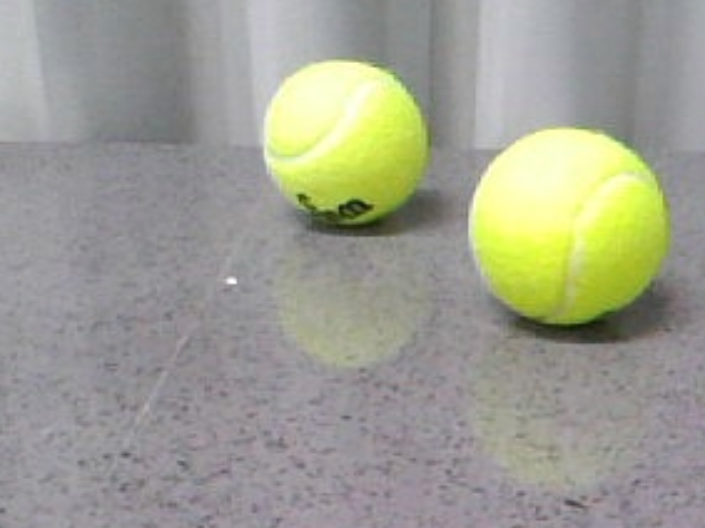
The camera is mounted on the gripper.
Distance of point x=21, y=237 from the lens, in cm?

It's roughly 51.5 centimeters from the lens.

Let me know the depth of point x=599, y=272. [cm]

38.7 centimeters, roughly.

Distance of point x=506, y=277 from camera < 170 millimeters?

No

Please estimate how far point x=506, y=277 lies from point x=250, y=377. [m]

That's roughly 0.088 meters.

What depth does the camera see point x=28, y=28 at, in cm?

I'd say 64.8 centimeters.

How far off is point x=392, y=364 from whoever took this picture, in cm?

It's roughly 38.8 centimeters from the lens.

